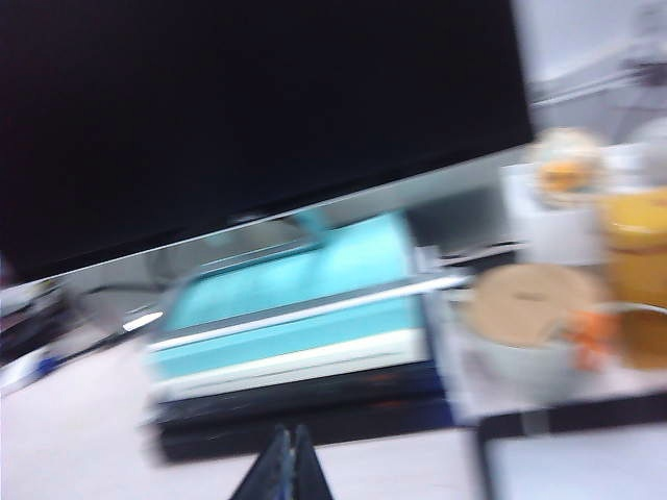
Left/right offset of the lidded mug @ (526, 314) with respect to the end effector in centimeters? Use a full sentence.
For the fingers to line up with the lidded mug @ (526, 314), the hand should shift 14.9 centimetres to the right.
How far is it, along the gripper's heading, from the fingertips to the lidded mug @ (526, 314) in centimeters? Use a full sentence.
Along where the gripper points, the separation between its tips and the lidded mug @ (526, 314) is 22.8 centimetres.
